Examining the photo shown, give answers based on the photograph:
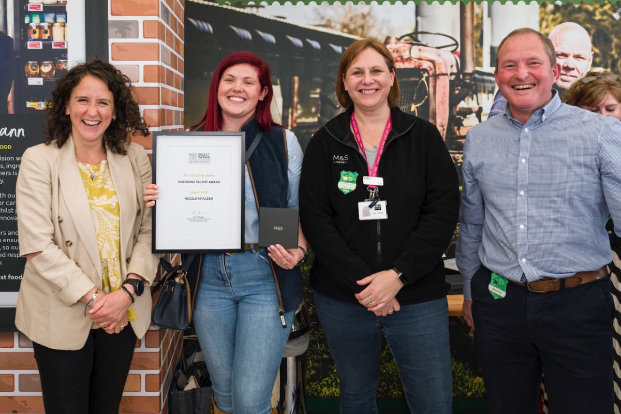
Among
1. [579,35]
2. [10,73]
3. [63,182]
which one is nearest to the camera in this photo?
[63,182]

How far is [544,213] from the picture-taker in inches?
73.9

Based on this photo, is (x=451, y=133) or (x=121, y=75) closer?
(x=121, y=75)

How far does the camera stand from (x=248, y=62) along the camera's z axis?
210 cm

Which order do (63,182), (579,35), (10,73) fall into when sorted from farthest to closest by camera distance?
(579,35)
(10,73)
(63,182)

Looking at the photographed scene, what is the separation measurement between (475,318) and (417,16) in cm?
213

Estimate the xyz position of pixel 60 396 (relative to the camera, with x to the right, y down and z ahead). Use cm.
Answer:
(-95, 72, 191)

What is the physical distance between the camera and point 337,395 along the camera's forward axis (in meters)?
3.45

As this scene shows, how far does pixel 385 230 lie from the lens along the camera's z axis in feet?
6.66

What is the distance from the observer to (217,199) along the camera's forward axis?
2.07 meters

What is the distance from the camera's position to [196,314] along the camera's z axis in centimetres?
211

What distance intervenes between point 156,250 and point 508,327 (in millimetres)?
1439

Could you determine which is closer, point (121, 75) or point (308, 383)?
point (121, 75)

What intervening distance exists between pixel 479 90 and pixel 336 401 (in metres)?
2.35

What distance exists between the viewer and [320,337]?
11.3ft

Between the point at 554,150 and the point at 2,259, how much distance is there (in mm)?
2488

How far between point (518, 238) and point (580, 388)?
60cm

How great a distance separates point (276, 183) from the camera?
2.10 metres

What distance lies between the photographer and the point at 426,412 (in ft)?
6.92

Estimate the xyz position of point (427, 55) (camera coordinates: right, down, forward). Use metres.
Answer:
(0.79, -1.02, 3.37)

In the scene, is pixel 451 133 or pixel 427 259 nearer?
pixel 427 259

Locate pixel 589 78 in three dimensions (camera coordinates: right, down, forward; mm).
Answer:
(1417, -650, 2539)

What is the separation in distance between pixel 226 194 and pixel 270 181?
0.62ft
